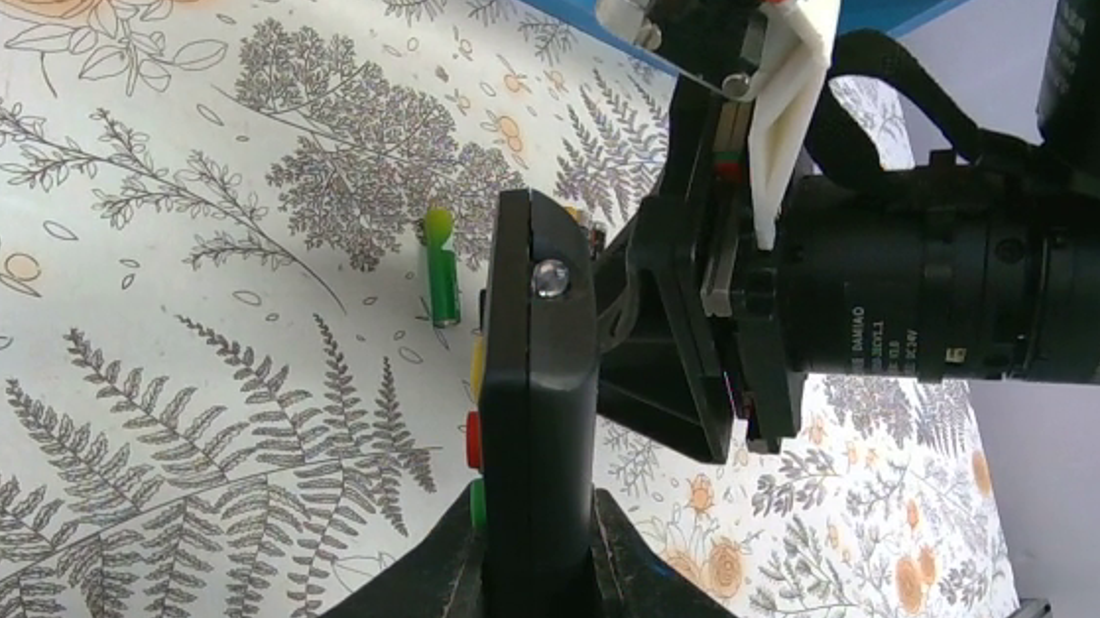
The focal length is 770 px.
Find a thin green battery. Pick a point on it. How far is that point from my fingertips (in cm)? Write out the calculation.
Where the fingertips would meet: at (542, 504), depth: about 14.9 cm
Thin green battery: at (439, 276), depth: about 28.1 cm
Ahead = object depth - fingertip depth = 28.1 - 14.9 = 13.2 cm
Right of the fingertips: about -3.8 cm
Down from the fingertips: about -6.7 cm
Straight-line distance = sqrt(ahead^2 + right^2 + down^2) = sqrt(13.2^2 + (-3.8)^2 + (-6.7)^2) = 15.3 cm
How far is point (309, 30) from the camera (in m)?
0.272
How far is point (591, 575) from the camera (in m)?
0.100
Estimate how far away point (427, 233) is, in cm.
28.5
